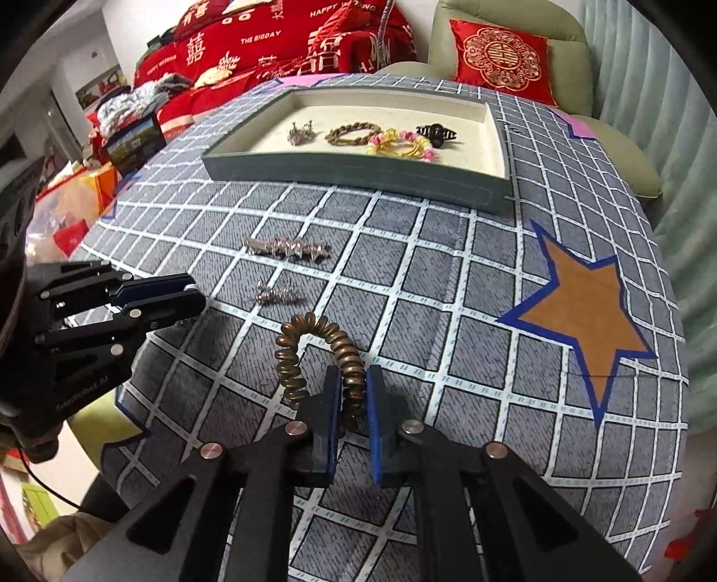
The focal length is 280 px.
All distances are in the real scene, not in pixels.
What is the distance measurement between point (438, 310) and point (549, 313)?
7.9 centimetres

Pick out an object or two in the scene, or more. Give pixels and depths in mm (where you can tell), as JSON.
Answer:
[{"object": "tray", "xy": [359, 170], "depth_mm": 200}, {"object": "bronze spiral hair tie", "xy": [308, 340]}, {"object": "brown braided bracelet", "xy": [353, 132]}, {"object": "orange star", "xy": [583, 305], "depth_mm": 146}]

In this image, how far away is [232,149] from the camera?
26.5 centimetres

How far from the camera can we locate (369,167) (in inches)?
7.68

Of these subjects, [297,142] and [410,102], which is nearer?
[297,142]

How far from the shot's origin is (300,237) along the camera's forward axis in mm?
188

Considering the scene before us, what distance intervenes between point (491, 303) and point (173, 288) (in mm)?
204

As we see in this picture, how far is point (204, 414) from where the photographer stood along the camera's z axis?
5.41 inches

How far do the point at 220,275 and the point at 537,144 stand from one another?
1.317 ft

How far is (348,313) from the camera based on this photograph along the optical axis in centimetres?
16.2

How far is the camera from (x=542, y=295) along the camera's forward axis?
0.153m

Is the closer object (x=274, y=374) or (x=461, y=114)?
(x=274, y=374)

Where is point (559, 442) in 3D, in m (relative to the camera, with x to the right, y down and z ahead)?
(0.118, 0.077, 0.108)

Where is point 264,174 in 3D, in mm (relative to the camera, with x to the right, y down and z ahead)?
(-82, -125, 232)

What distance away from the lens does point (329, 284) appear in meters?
0.173

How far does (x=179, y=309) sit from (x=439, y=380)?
0.154m

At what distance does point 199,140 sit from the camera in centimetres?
34.4
